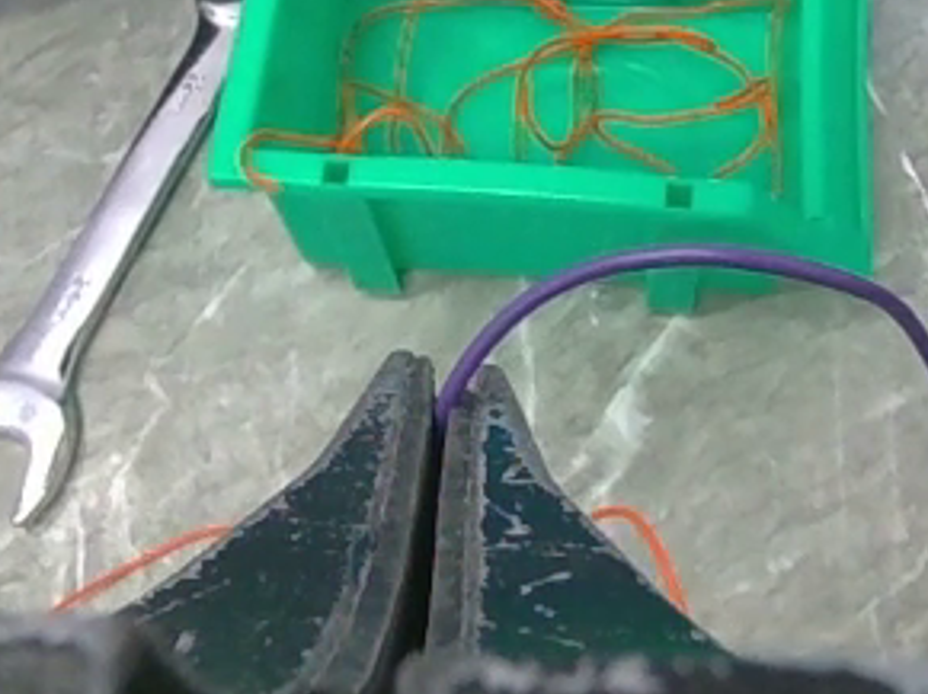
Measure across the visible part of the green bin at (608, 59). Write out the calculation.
True size ≈ 18.5 cm
Edges: (235, 59), (865, 59)
Size in the image = 865 - 235 = 630 px
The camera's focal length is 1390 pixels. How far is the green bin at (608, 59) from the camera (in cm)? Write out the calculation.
Distance = focal length * true size / size in the image = 1390 * 18.5 / 630 = 40.8 cm
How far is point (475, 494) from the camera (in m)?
0.103
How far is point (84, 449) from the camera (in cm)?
41.7
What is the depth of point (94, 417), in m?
0.421
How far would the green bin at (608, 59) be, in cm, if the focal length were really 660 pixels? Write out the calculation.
Distance = focal length * true size / size in the image = 660 * 18.5 / 630 = 19.4 cm
